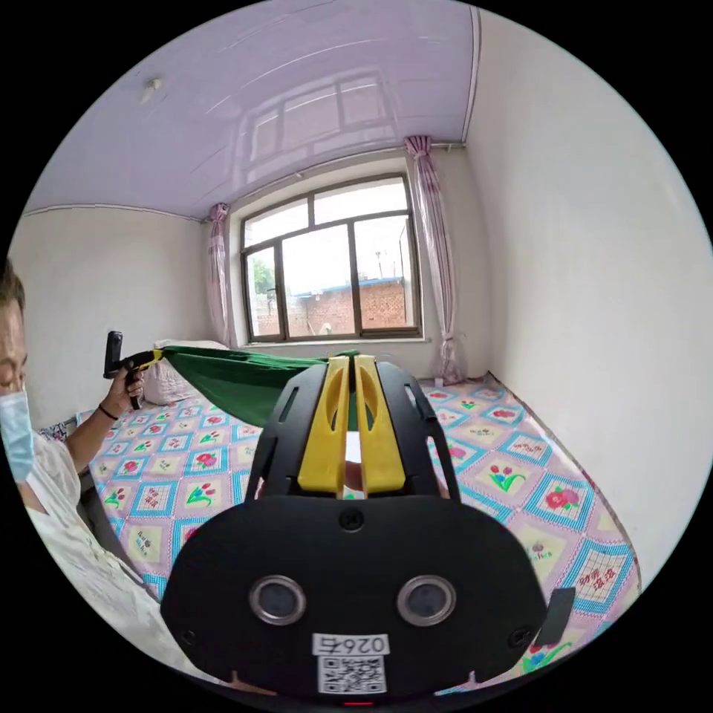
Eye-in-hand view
How far does the camera sit from the spot at pixel (469, 347)?
[1] 2.03 metres
[2] 4.11 metres
[3] 8.35 metres
Answer:
1
Where along the depth axis is the spot at pixel (457, 353), counting from the camera?
[1] 0.45 metres
[2] 0.95 metres
[3] 4.25 metres
[4] 2.01 metres
Answer:
4
Could you estimate how far the spot at pixel (476, 411) is from the camera?
[1] 1.44 metres
[2] 0.71 metres
[3] 0.35 metres
[4] 0.17 metres
Answer:
1
In this picture, how far from the camera is the spot at pixel (269, 237)?
[1] 5.40 metres
[2] 2.71 metres
[3] 1.36 metres
Answer:
2
Where along the depth axis is the spot at pixel (509, 493), counting from the camera?
[1] 1.24 metres
[2] 0.66 metres
Answer:
2
Camera-to-spot at pixel (428, 255) range?
[1] 4.15 metres
[2] 1.98 metres
Answer:
2
Based on this photo, what's the distance between the spot at pixel (269, 237) and the spot at pixel (428, 255)?
[1] 2.32 metres
[2] 1.25 metres
[3] 0.37 metres
[4] 0.68 metres
Answer:
1
